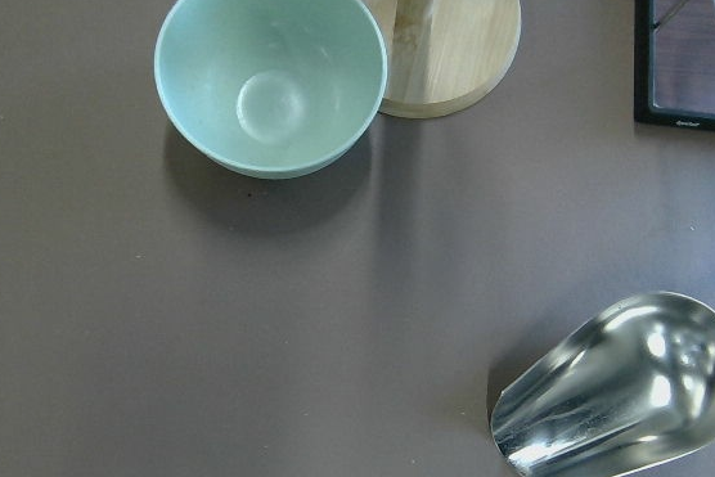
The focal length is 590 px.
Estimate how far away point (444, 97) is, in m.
0.402
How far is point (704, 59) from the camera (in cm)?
42.5
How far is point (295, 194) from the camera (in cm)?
39.5
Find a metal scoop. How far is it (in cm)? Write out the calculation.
Location: (643, 386)
Edges: (608, 309), (660, 463)
Apparent size = sqrt((660 - 608)^2 + (463 - 309)^2) = 163 px
Physical size: about 9.7 cm
Distance = focal length * physical size / apparent size = 590 * 9.7 / 163 = 35.1 cm
